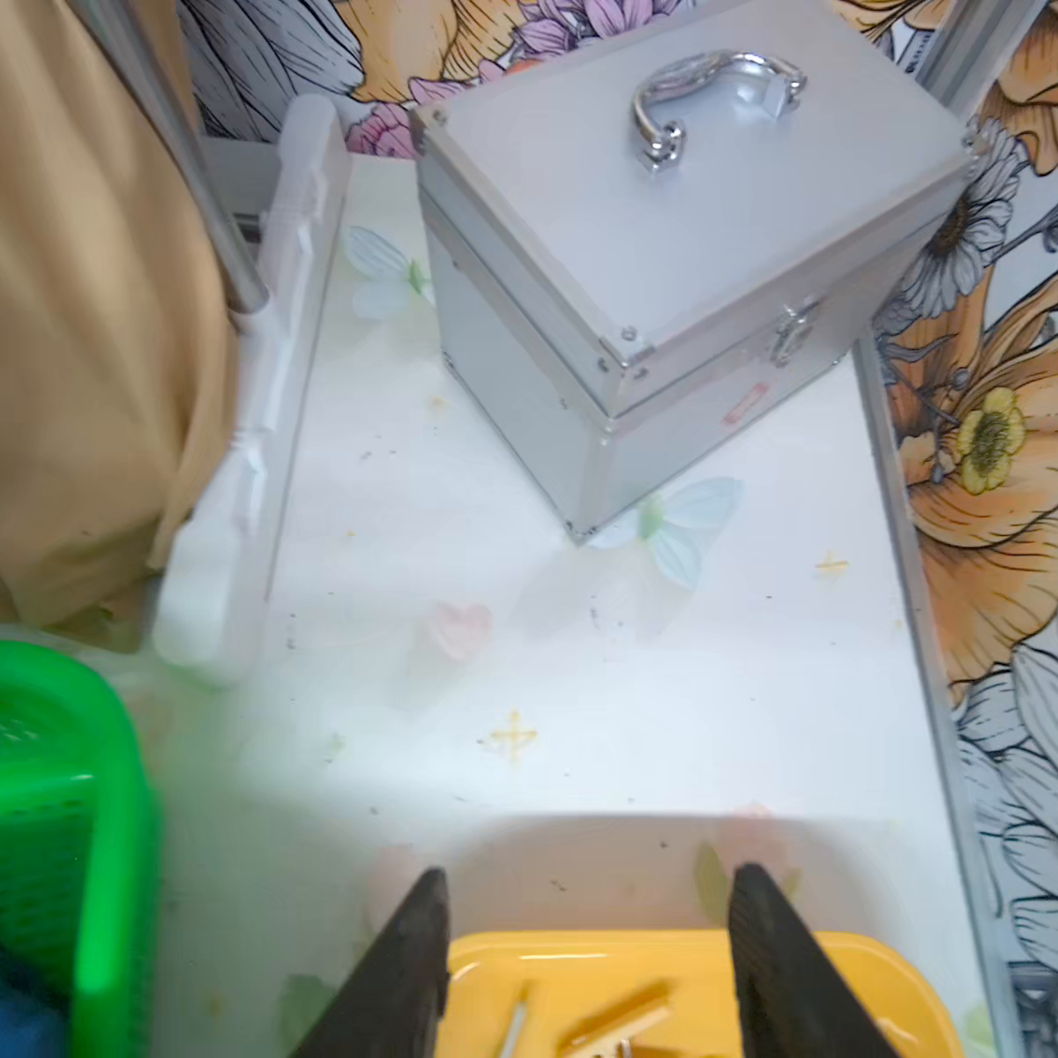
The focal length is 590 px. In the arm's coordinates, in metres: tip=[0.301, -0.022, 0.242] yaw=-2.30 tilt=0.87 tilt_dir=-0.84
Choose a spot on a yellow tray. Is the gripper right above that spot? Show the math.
Yellow tray: at (574, 975)
Where the gripper would land: (538, 840)
Error right in the picture ≈ 0.021 m
Error up in the picture ≈ -0.056 m
Picture right, in the arm's axes = (cos(yaw), sin(yaw)) = (cos(-2.30), sin(-2.30)) = (-0.666, -0.746)
Picture up, in the arm's axes = (-sin(yaw), cos(yaw)) = (0.746, -0.666)
Move = error right × picture right + error up × picture up = 0.021 × (-0.666, -0.746) + (-0.056) × (0.746, -0.666) = (-0.056, 0.022) m
Target = tip + move = (0.301, -0.022) + (-0.056, 0.022) = (0.245, 0.000) m
Distance to move = √((-0.056)² + 0.022²) = 0.060 m
Lined up (within 0.02 m)? 0.060 ≥ 0.02, so no
